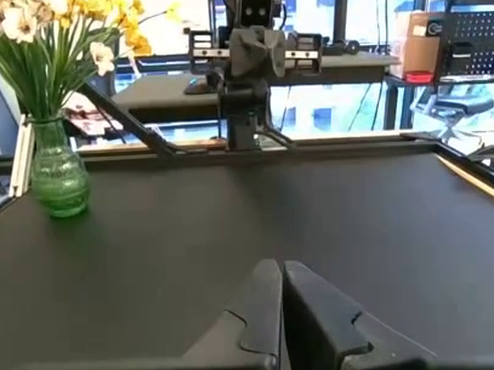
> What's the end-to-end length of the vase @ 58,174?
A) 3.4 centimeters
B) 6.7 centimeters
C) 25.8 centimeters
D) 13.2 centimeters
D)
